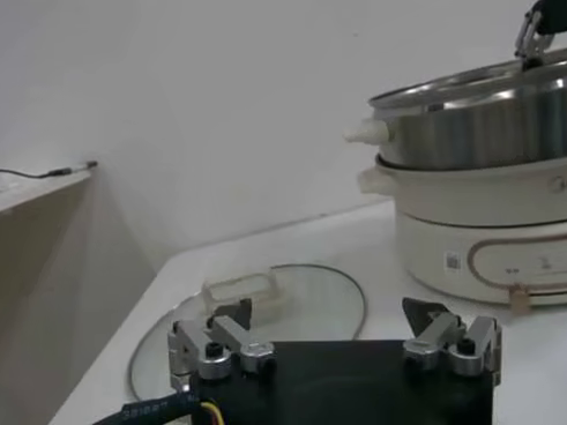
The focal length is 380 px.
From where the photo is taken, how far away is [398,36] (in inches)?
26.86

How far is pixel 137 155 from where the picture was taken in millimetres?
751

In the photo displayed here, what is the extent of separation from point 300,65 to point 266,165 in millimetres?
198

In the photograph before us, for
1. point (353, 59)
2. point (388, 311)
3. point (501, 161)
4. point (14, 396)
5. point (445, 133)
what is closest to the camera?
point (501, 161)

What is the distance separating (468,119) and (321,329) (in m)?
0.260

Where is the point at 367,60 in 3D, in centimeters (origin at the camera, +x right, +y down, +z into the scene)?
(15.7, -28.1, 69.6)

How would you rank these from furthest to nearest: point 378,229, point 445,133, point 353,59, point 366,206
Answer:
point 366,206 > point 353,59 > point 378,229 > point 445,133

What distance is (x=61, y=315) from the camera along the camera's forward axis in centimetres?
84.9

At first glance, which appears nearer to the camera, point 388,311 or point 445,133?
point 445,133

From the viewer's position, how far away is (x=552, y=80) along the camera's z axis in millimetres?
272

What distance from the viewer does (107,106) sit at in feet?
2.382

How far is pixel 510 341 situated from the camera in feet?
1.048

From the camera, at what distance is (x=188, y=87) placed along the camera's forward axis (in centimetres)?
71.4

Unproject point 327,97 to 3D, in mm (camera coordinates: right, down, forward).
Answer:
(84, -217, 715)

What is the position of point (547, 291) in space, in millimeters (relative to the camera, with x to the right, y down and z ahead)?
(237, 71, 321)

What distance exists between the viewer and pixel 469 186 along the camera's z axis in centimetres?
32.8

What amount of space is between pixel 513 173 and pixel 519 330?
143 mm

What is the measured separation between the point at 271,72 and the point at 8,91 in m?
0.481

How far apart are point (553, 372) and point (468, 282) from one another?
10.3cm

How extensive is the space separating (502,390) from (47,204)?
0.822m

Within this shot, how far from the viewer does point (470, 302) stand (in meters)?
0.381

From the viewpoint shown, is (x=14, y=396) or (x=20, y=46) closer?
(x=20, y=46)

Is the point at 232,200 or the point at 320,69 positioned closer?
the point at 320,69
